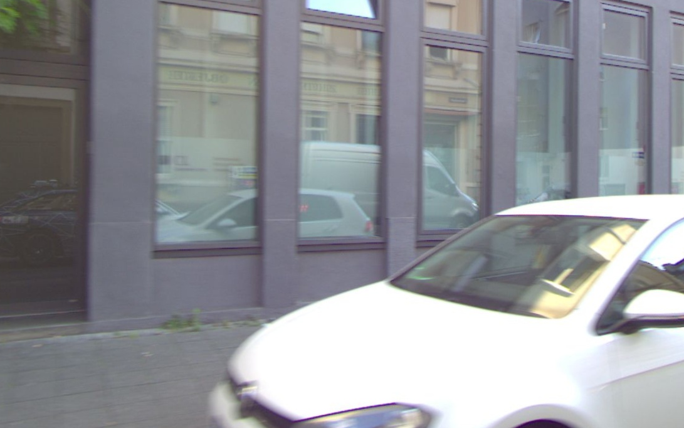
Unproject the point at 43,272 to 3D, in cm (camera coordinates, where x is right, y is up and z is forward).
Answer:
(-282, -52, 606)

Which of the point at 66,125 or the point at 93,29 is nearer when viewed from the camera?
the point at 93,29

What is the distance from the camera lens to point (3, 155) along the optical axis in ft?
19.5

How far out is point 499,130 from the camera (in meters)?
7.49

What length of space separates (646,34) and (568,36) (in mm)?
1473

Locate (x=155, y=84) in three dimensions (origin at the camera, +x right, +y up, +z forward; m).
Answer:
(-1.91, 1.29, 6.42)

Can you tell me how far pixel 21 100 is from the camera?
585 centimetres

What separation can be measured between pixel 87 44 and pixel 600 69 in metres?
7.20

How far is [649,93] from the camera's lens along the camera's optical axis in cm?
866

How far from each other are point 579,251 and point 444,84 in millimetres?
4306

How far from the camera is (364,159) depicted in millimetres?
7172

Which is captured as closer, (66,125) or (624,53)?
(66,125)

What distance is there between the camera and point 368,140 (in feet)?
23.8

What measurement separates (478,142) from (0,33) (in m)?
5.19

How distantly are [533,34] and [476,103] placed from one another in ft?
6.22

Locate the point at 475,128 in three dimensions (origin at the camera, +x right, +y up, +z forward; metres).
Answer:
(1.65, 1.01, 7.47)

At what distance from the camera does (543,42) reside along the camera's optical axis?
7.81m

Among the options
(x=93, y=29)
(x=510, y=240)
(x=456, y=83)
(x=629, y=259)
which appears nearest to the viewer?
(x=629, y=259)

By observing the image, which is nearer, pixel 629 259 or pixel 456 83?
pixel 629 259

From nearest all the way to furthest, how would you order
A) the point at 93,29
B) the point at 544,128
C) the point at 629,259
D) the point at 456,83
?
1. the point at 629,259
2. the point at 93,29
3. the point at 456,83
4. the point at 544,128

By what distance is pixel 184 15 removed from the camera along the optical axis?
21.4ft

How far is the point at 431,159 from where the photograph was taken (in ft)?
24.8

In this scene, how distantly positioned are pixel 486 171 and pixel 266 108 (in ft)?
9.44
